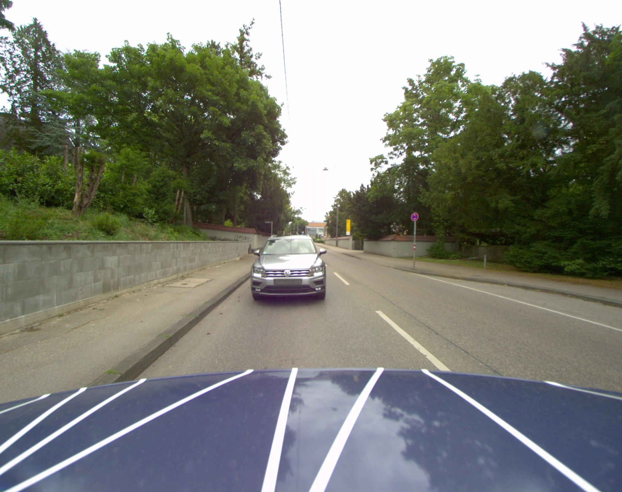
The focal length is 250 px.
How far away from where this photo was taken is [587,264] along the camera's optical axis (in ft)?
38.8

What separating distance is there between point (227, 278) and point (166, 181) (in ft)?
20.9

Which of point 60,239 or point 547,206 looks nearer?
point 60,239

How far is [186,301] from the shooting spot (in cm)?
591

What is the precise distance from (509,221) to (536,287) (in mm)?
5785

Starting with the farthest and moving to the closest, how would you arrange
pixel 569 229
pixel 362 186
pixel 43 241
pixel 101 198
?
pixel 362 186 → pixel 569 229 → pixel 101 198 → pixel 43 241

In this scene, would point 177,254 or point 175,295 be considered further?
point 177,254

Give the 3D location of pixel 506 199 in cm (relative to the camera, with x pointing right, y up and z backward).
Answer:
(922, 223, -1268)

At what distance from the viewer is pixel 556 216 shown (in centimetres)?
1214

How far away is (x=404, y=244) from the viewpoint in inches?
899

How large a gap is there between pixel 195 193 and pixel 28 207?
34.8 ft

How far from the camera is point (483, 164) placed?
14.1m

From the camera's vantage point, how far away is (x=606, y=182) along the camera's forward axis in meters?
10.2

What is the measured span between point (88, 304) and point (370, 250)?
26.9 m

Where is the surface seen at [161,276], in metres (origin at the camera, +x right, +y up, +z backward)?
(-4.40, -0.89, -7.15)

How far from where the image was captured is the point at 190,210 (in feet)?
58.7

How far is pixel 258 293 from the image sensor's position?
5.58 m

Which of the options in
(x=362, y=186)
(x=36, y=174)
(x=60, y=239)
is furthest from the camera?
(x=362, y=186)

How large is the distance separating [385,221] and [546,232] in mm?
11812

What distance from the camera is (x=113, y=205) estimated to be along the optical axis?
9091 mm

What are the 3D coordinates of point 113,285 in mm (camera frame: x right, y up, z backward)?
(-4264, -848, -5185)

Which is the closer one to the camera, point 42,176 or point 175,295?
point 175,295

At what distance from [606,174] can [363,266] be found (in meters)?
10.1
